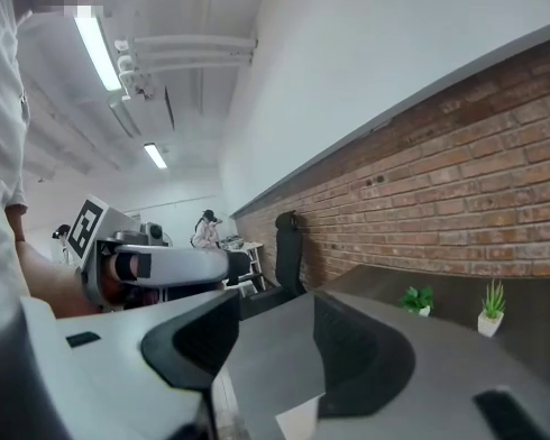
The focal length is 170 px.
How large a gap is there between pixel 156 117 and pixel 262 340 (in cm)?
275.9

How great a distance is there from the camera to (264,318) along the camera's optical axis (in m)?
0.638

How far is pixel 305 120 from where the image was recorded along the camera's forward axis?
887 mm

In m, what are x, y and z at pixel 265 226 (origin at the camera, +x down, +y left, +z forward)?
(0.087, 0.134, 2.372)

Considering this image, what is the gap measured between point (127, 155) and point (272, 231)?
3990mm

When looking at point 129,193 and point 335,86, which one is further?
point 129,193

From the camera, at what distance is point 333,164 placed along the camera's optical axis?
0.957 meters

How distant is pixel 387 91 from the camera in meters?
0.433

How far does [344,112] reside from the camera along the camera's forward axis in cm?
63.8

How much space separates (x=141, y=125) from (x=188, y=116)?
0.820 m

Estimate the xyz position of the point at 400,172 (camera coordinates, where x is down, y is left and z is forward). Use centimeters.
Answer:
(-19.7, -53.6, 60.8)

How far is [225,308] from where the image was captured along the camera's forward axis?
0.278ft

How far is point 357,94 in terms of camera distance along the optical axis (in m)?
0.547

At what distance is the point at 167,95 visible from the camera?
163.7 cm

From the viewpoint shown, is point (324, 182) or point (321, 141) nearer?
point (321, 141)

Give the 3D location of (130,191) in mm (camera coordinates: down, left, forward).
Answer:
(-704, 3853, 3688)

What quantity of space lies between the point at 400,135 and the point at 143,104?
8.418ft

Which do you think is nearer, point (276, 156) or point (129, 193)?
point (276, 156)

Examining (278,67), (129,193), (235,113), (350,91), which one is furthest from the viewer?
(129,193)

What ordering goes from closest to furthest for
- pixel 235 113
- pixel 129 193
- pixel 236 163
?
1. pixel 235 113
2. pixel 236 163
3. pixel 129 193

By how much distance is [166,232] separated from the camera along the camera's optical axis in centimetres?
404.6

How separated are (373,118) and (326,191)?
1.940 ft

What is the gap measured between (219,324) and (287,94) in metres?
1.263
